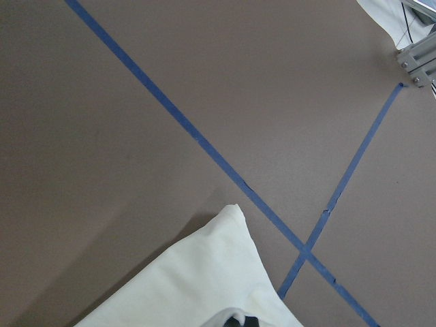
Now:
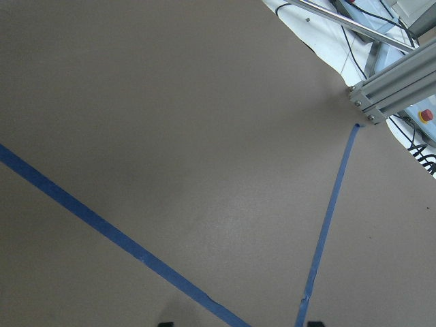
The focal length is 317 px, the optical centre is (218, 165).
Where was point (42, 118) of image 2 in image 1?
[135, 20]
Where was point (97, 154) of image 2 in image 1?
[172, 55]
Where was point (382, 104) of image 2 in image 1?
[428, 66]
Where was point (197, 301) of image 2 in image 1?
[236, 183]
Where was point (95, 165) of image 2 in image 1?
[170, 63]
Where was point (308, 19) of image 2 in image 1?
out of view
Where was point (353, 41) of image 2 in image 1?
[413, 21]
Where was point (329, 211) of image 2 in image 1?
[360, 150]
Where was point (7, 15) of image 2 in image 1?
out of view
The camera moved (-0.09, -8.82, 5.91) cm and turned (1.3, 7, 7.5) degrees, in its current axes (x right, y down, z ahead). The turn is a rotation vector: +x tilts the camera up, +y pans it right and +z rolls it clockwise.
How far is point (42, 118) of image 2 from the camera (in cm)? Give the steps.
Same point in image 1: (135, 20)
Lens distortion: small
Without the rotation = (135, 20) rotated by (-1.3, -7, -7.5) degrees = (74, 37)
Shift in y = 37 − 118 = -81 px
Pixels from centre = 37 − 165 = -128 px
Depth = (focal length × move down − pixels from centre × move ahead) ÷ shift = (317 × (-8.82) − (-128) × 5.91) ÷ (-81) = (-2795.94 − (-756.48)) ÷ (-81) = -2039.46 ÷ (-81) = 25.2 cm
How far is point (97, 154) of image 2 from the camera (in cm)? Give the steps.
Same point in image 1: (172, 55)
Lens distortion: small
Without the rotation = (172, 55) rotated by (-1.3, -7, -7.5) degrees = (118, 70)
Shift in y = 70 − 154 = -84 px
Pixels from centre = 70 − 165 = -95 px
Depth = (focal length × move down − pixels from centre × move ahead) ÷ shift = (317 × (-8.82) − (-95) × 5.91) ÷ (-84) = (-2795.94 − (-561.45)) ÷ (-84) = -2234.49 ÷ (-84) = 26.6 cm
